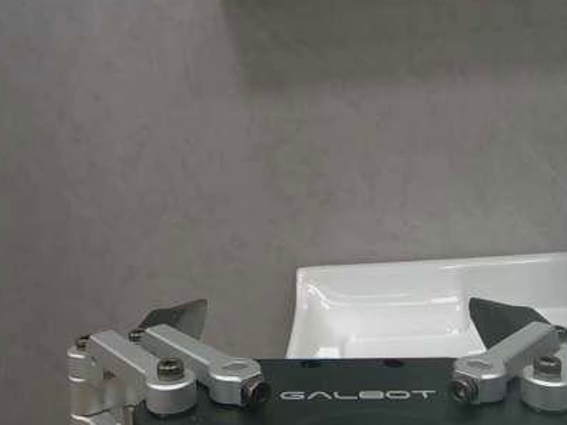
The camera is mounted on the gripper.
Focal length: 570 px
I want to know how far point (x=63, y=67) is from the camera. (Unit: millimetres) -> 735 mm
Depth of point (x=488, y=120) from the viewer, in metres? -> 0.692 m
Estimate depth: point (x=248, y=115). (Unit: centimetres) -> 72.2 cm
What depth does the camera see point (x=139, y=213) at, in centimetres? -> 77.0 cm
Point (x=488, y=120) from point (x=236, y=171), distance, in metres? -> 0.329 m
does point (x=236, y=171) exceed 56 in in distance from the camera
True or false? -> False
